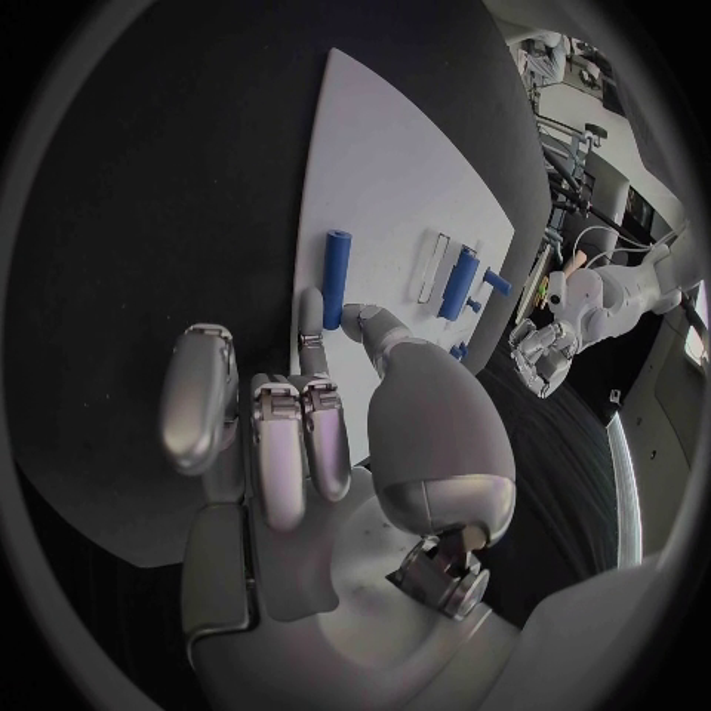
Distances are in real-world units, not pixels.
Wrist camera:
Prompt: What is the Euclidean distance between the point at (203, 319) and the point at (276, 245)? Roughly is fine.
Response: Roughly 5cm.

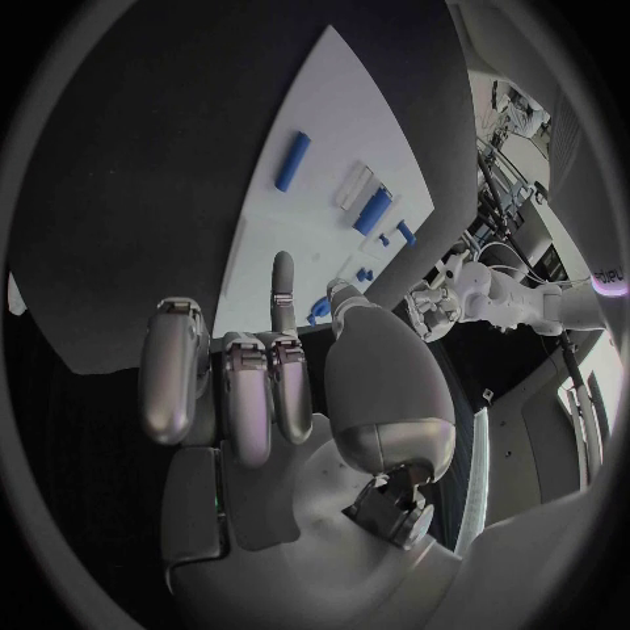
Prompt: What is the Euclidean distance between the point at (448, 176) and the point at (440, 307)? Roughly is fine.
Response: Roughly 24cm.

